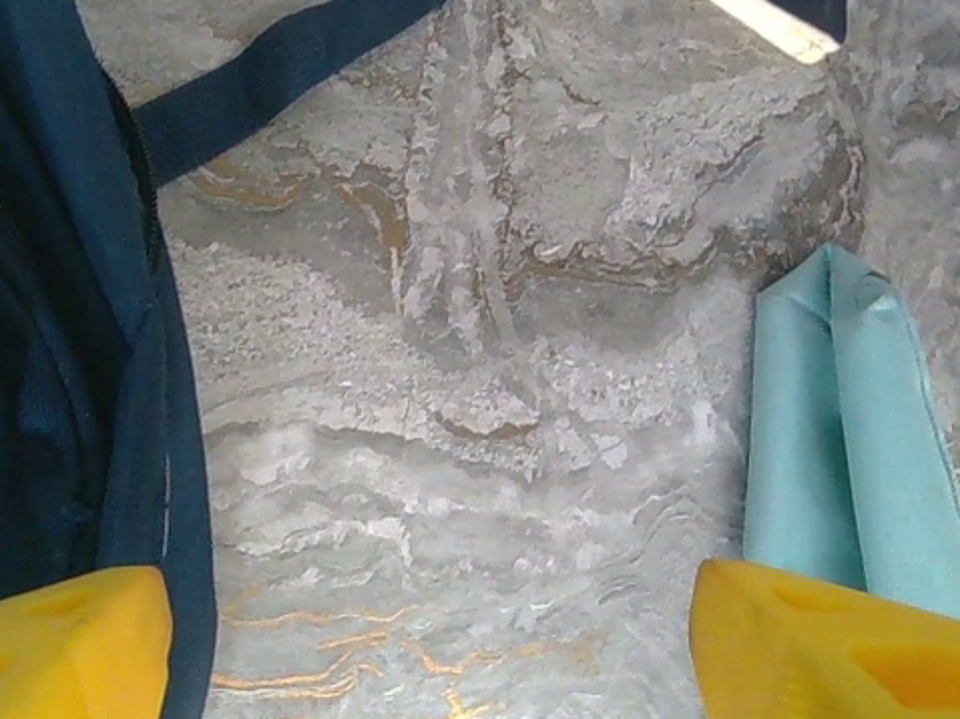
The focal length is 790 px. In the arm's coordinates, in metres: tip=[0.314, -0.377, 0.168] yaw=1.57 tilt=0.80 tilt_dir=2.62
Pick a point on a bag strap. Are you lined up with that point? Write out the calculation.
Bag strap: pixel (290, 55)
Where the gripper would land, going straight down: (190, 541)
Offset right in the image: about 0.020 m
Offset up in the image: about 0.150 m
Image right, in the arm's axes = (cos(yaw), sin(yaw)) = (cos(1.57), sin(1.57)) = (0.001, 1.000)
Image up, in the arm's axes = (-sin(yaw), cos(yaw)) = (-1.000, 0.001)
Move = offset right * image right + offset up * image up = 0.020 * (0.001, 1.000) + 0.150 * (-1.000, 0.001) = (-0.150, 0.020) m
New position = tip + move = (0.314, -0.377) + (-0.150, 0.020) = (0.164, -0.357) m
Distance to move = sqrt((-0.150)^2 + 0.020^2) = 0.151 m
Lined up (within 0.02 m)? 0.151 >= 0.02, so no
